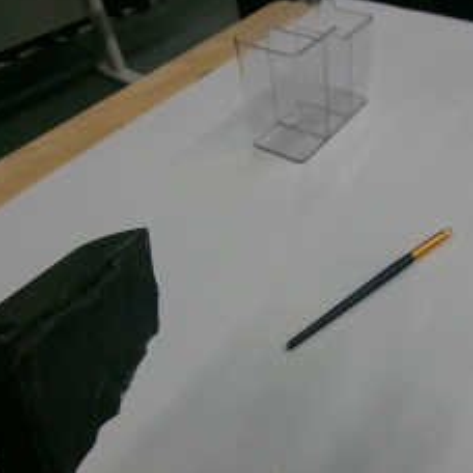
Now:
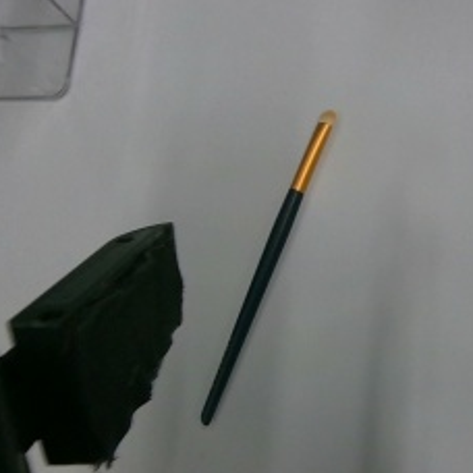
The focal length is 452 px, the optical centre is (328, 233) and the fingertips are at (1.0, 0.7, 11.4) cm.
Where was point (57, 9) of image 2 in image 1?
[325, 126]
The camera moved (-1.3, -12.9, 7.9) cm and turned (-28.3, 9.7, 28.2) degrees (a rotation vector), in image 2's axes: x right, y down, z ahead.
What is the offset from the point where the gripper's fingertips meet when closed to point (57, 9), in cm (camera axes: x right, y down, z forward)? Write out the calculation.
In image 1: (325, 126)
Lens distortion: small
Corrected for the turn = (325, 126) rotated by (28.3, -9.7, -28.2) degrees = (103, -122)
Parallax in y = -122 - 9 = -131 px
Pixels from centre = -122 - 233 = -355 px
Depth = (focal length * move down - pixels from centre * move ahead) / parallax = (452 * (-12.9) - (-355) * 7.9) / (-131) = (-5830.8 - (-2804.5)) / (-131) = -3026.3 / (-131) = 23.1 cm
Right of the camera ≈ -14.0 cm
Down from the camera ≈ -11.6 cm
Offset = (right, down, depth) - fingertips = (-14.0, -11.6, 23.1) - (1.0, 0.7, 11.4) = (-15.0, -12.3, 11.7) cm
Between the fingers? no
